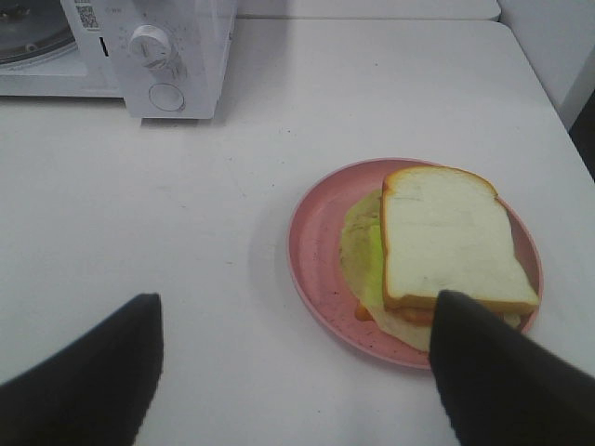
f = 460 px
fingertips to the round pink plate at (316,242): 0.305 metres.
the sandwich at (446,245) from gripper fingertips: 0.274 metres.
